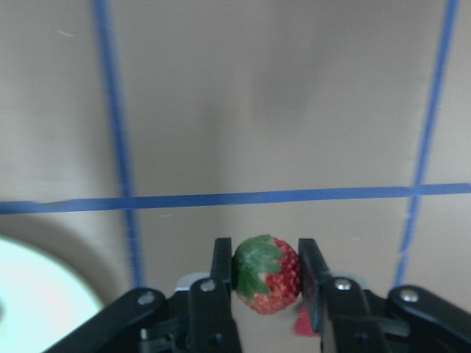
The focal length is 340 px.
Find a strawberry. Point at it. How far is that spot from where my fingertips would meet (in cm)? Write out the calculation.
Where the fingertips would meet: at (266, 258), depth ~ 15.9 cm
Strawberry: at (266, 262), depth ~ 14.2 cm
Forward = object depth - fingertip depth = 14.2 - 15.9 = -1.7 cm
Right of the fingertips ~ -0.1 cm
Down from the fingertips ~ -0.3 cm
Distance = sqrt(forward**2 + right**2 + down**2) = sqrt((-1.7)**2 + (-0.1)**2 + (-0.3)**2) = 1.7 cm
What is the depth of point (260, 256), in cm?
14.4
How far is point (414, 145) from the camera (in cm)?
27.6
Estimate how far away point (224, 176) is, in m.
0.259
